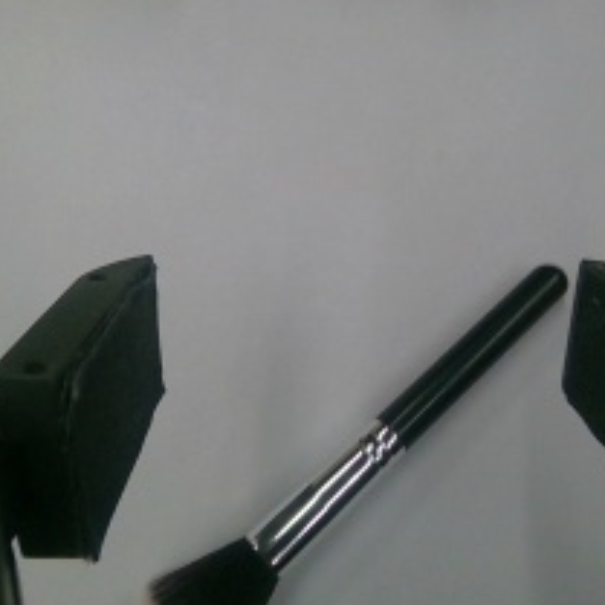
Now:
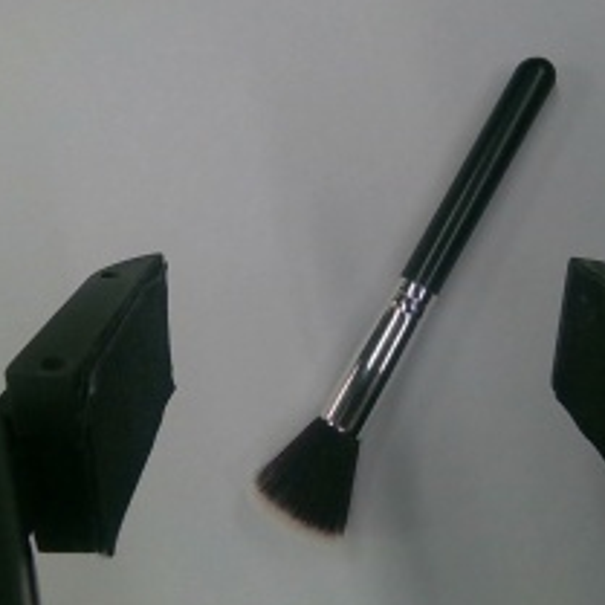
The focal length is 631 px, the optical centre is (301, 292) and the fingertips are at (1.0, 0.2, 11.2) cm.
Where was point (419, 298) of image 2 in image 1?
[386, 446]
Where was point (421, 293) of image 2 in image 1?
[390, 441]
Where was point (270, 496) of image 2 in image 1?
out of view
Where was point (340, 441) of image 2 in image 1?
[259, 571]
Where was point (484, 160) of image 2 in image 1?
[490, 335]
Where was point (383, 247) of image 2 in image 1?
[362, 385]
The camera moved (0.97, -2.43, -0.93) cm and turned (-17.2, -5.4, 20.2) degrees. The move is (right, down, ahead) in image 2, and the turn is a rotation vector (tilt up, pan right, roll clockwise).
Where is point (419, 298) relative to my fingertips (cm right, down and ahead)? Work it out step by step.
In image 1: (386, 446)
Lens distortion: small
With the camera's turn undone = (386, 446) rotated by (17.2, 5.4, -20.2) degrees = (460, 209)
Parallax in y = 209 - 298 = -89 px
Pixels from centre = 209 - 292 = -83 px
Depth = (focal length * move down - pixels from centre * move ahead) / parallax = (631 * (-2.43) - (-83) * (-0.93)) / (-89) = (-1533.33 - 77.19) / (-89) = -1610.52 / (-89) = 18.1 cm
Right of the camera = (x - centre x) * depth / focal length = (419 - 301) * 18.1 / 631 = 3.4 cm
Down from the camera = (y - centre y) * depth / focal length = (298 - 292) * 18.1 / 631 = 0.2 cm
From the fingertips = (right, down, depth) - fingertips = (3.4, 0.2, 18.1) - (1.0, 0.2, 11.2) = (2.4, 0.0, 6.9) cm
Between the fingers? no
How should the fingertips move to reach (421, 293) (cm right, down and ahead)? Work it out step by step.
In image 1: (390, 441)
Lens distortion: small
With the camera's turn undone = (390, 441) rotated by (17.2, 5.4, -20.2) degrees = (462, 203)
Parallax in y = 203 - 293 = -90 px
Pixels from centre = 203 - 292 = -89 px
Depth = (focal length * move down - pixels from centre * move ahead) / parallax = (631 * (-2.43) - (-89) * (-0.93)) / (-90) = (-1533.33 - 82.77) / (-90) = -1616.1 / (-90) = 18.0 cm
Right of the camera = (x - centre x) * depth / focal length = (421 - 301) * 18.0 / 631 = 3.4 cm
Down from the camera = (y - centre y) * depth / focal length = (293 - 292) * 18.0 / 631 = 0.0 cm
From the fingertips = (right, down, depth) - fingertips = (3.4, 0.0, 18.0) - (1.0, 0.2, 11.2) = (2.4, -0.2, 6.8) cm
Between the fingers? no
